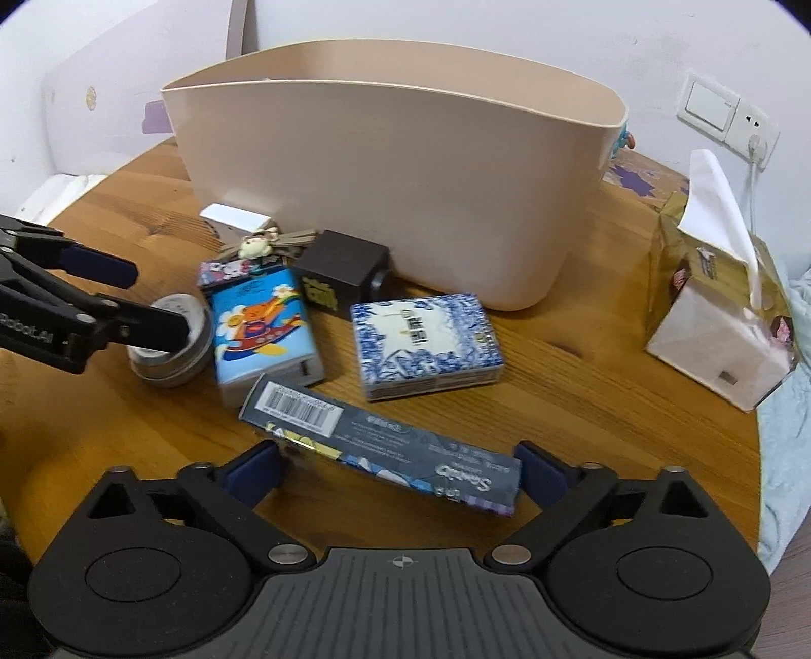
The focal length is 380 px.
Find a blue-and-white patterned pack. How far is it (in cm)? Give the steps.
Pixel: (429, 345)
Opposite edges: (356, 354), (494, 334)
Size in pixels = √((494 − 356)² + (354 − 334)²) = 139 px
True size ≈ 6.4 cm
Distance from the camera = focal length × true size / size in pixels = 380 × 6.4 / 139 = 17.5 cm
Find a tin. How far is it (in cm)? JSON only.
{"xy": [172, 367], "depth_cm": 16.4}
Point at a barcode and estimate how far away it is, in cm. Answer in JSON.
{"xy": [299, 409], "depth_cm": 14.7}
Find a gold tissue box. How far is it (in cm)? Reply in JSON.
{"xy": [720, 315], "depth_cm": 15.0}
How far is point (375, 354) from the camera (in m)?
0.16
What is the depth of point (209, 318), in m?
0.18
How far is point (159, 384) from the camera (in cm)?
16.8
